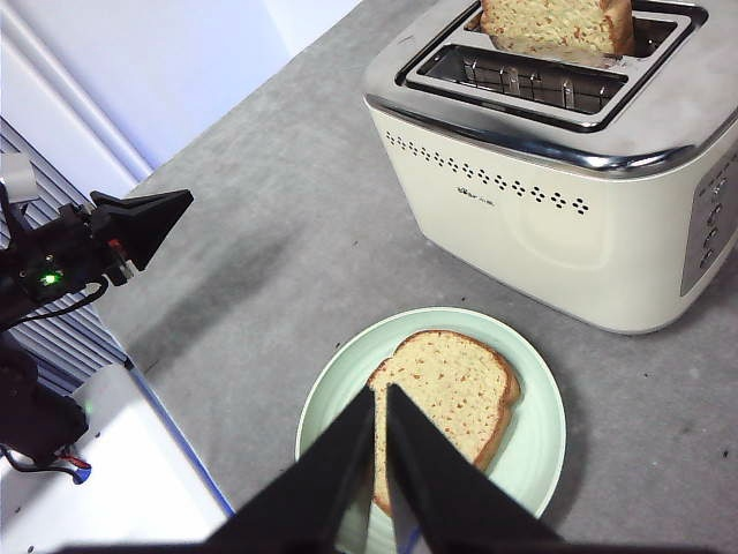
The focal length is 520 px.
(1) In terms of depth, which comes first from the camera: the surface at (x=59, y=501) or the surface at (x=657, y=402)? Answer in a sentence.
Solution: For the surface at (x=59, y=501) versus the surface at (x=657, y=402), closer to the camera is the surface at (x=657, y=402).
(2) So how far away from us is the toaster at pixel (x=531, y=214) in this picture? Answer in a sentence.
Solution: From the viewpoint of this photo, the toaster at pixel (x=531, y=214) is 32.6 cm away.
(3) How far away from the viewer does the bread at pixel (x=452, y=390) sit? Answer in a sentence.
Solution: The depth of the bread at pixel (x=452, y=390) is 39.0 cm.
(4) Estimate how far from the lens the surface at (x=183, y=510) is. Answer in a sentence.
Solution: The camera's distance to the surface at (x=183, y=510) comes out to 42.8 cm.
